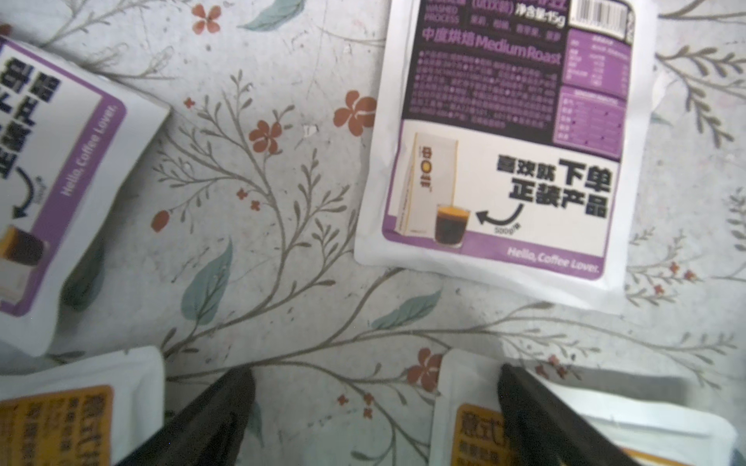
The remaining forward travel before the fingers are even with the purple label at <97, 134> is 32 mm.
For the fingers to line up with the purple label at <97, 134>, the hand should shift 94 mm to the left.
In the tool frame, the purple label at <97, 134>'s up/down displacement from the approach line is 76 mm up.
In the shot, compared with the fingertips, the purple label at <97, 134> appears higher.
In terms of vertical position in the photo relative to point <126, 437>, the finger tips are further up.
